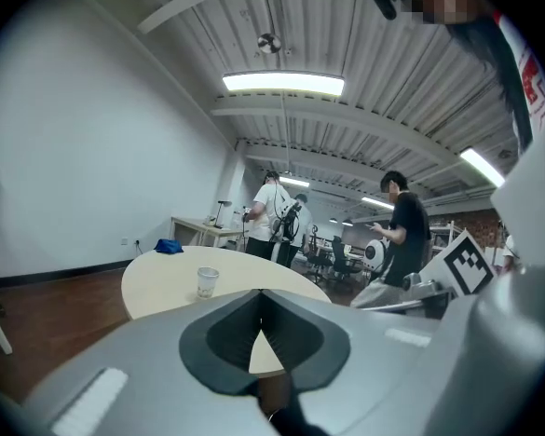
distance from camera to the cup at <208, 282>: 39 cm
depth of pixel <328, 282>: 288 cm
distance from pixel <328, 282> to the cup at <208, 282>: 316 cm
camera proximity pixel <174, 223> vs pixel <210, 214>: pixel <174, 223>
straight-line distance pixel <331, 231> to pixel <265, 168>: 312 cm
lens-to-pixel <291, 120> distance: 223 cm
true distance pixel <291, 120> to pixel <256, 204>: 192 cm
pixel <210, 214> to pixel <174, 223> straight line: 104 cm
